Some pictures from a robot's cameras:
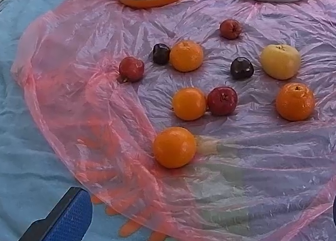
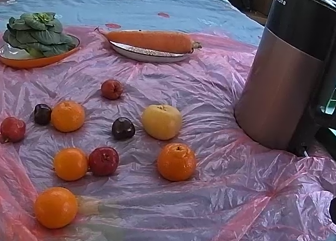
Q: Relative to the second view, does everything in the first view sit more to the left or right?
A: right
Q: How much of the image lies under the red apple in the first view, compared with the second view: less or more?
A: more
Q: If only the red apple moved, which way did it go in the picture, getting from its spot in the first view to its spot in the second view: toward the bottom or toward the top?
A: toward the bottom
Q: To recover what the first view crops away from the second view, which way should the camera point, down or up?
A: up
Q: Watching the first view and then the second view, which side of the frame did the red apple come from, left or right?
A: right
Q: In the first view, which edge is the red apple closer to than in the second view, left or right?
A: right
